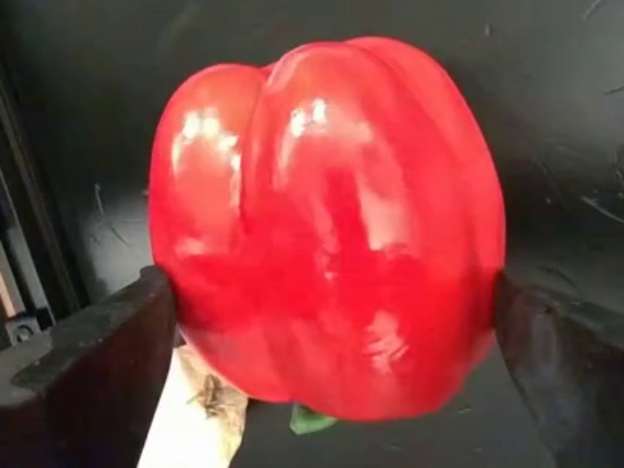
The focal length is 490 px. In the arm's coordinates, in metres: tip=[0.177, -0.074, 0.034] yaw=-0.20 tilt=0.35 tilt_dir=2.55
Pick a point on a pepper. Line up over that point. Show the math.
Pepper: pixel (325, 230)
Spot straight below the gripper: (338, 289)
Error right in the image ≈ 0.001 m
Error up in the image ≈ 0.017 m
Image right, in the arm's axes = (cos(yaw), sin(yaw)) = (cos(-0.20), sin(-0.20)) = (0.980, -0.199)
Image up, in the arm's axes = (-sin(yaw), cos(yaw)) = (0.199, 0.980)
Move = error right · image right + error up · image up = 0.001 · (0.980, -0.199) + 0.017 · (0.199, 0.980) = (0.004, 0.016) m
New position = tip + move = (0.177, -0.074) + (0.004, 0.016) = (0.181, -0.058) m
Length of the move = √(0.004² + 0.016²) = 0.016 m
Already lined up (within 0.02 m)? 0.016 < 0.02, so yes
